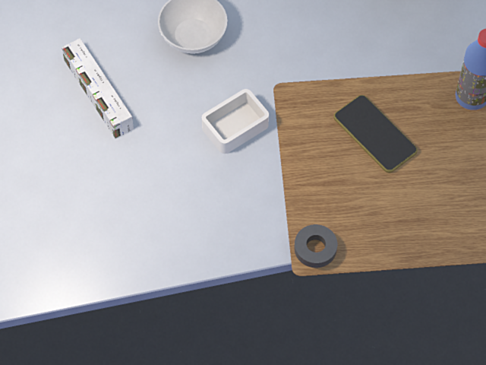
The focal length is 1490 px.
Q1. Give me the range from the camera to the tray at pixel x=235, y=121. Measure in m. Round it.
A1. 2.6m

Q2. Distance of the phone at pixel x=375, y=133 from the lens in m? Round it.
A2. 2.6m

Q3. How far off is the box at pixel x=97, y=88 from whoever took this picture in m? Round it.
A3. 2.6m

Q4. What is the distance between the camera and the spot at x=467, y=23 in m? Round it.
A4. 2.7m

Q5. What is the true 3D distance from the spot at x=230, y=211 to the tray at pixel x=235, y=121 in m? Round it.
A5. 0.2m

Q6. Estimate depth: the spot at x=108, y=104. Measure in m. Round it.
A6. 2.5m

Q7. So how far away from us is the spot at x=230, y=211 in this picture in m? Round it.
A7. 2.5m

Q8. Estimate the camera's range to the spot at x=191, y=17. Measure in m. Round it.
A8. 2.7m

